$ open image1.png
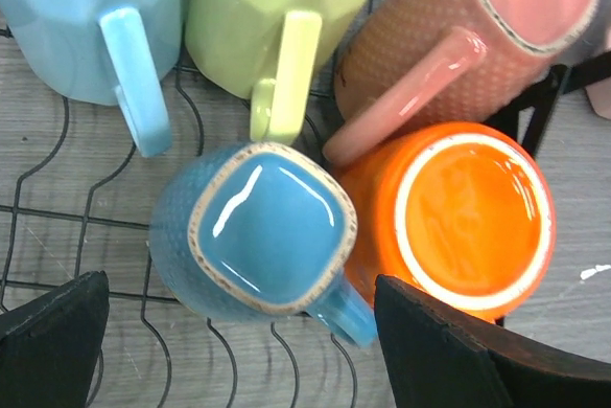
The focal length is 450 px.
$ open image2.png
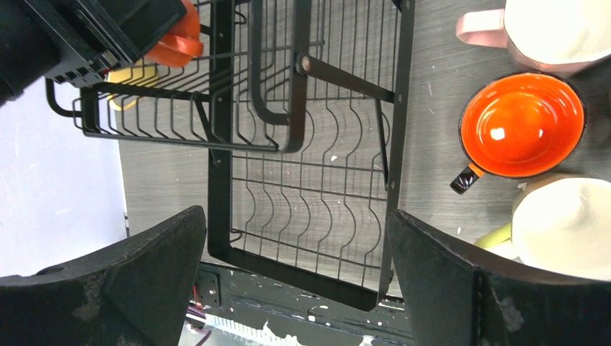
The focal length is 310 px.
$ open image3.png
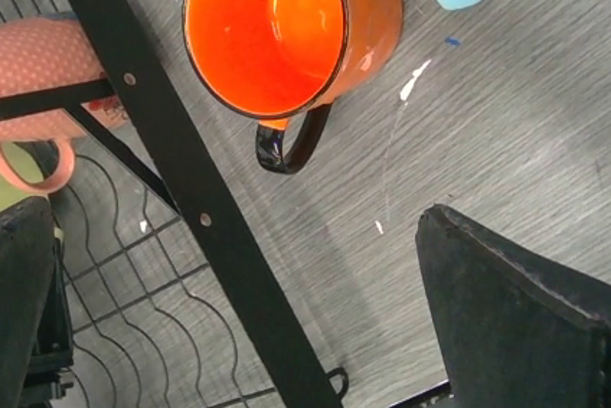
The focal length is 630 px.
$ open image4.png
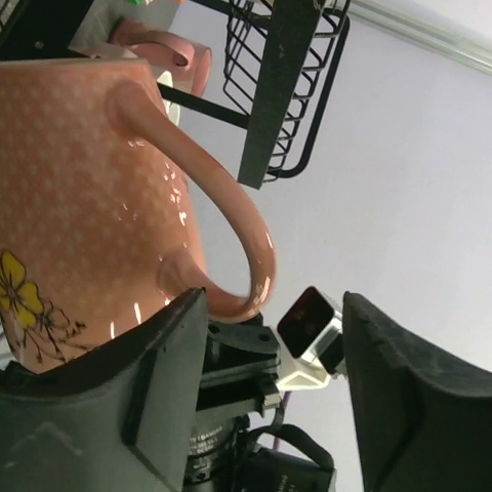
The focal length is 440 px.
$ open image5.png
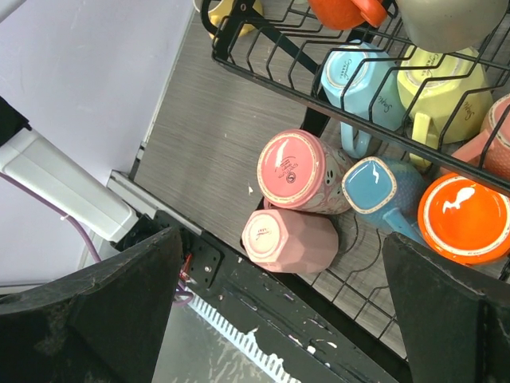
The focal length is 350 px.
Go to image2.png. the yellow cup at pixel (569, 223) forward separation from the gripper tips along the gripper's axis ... 7.3 cm
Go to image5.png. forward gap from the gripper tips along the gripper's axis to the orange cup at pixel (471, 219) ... 9.0 cm
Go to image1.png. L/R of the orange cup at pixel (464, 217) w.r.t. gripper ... right
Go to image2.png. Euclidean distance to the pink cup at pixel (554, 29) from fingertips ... 22.9 cm
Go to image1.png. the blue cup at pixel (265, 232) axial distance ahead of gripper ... 0.8 cm
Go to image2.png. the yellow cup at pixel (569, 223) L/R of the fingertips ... right
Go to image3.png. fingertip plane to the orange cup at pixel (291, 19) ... 19.9 cm
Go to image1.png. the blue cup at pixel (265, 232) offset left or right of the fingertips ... 0.8 cm right
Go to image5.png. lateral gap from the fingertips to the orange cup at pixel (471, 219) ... 16.0 cm right
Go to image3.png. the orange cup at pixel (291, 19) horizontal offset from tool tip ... 3.0 cm right
